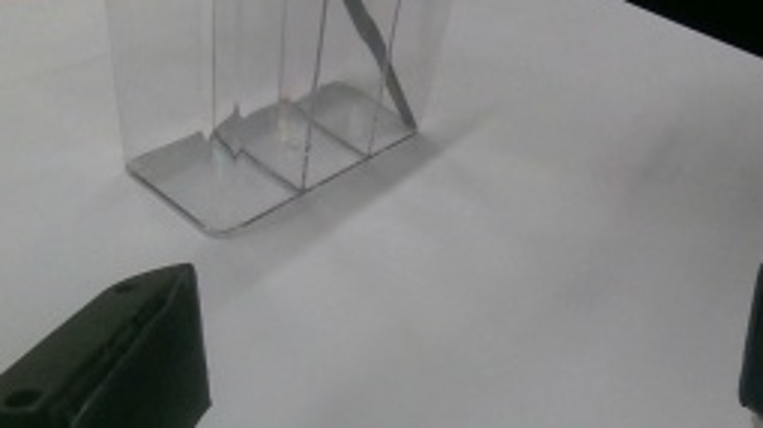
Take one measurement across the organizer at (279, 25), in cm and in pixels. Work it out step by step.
Actual size ≈ 12.7 cm
Edge pixels: (115, 64), (432, 64)
Size in the image = 432 - 115 = 317 px
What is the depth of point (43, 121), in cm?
26.5
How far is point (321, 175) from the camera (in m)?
0.266
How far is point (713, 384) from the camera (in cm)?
23.2
